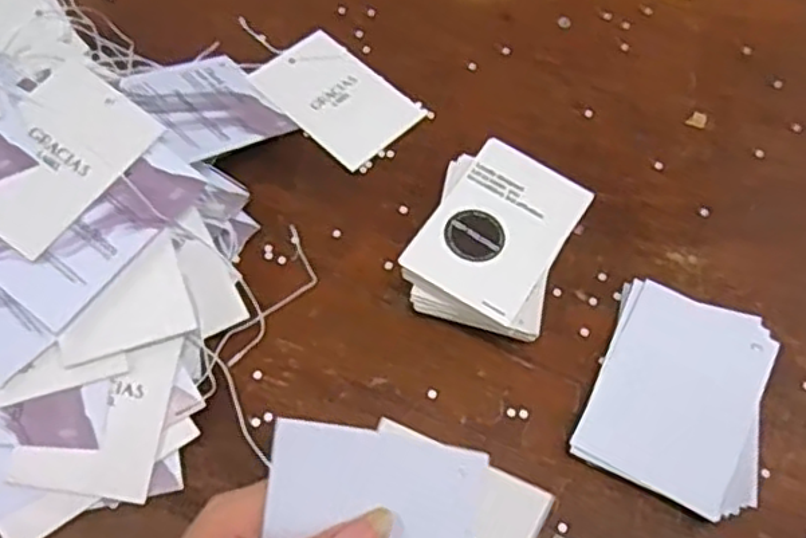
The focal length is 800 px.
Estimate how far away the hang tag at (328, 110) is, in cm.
46.6
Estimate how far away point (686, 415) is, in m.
0.38
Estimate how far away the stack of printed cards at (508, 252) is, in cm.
40.7
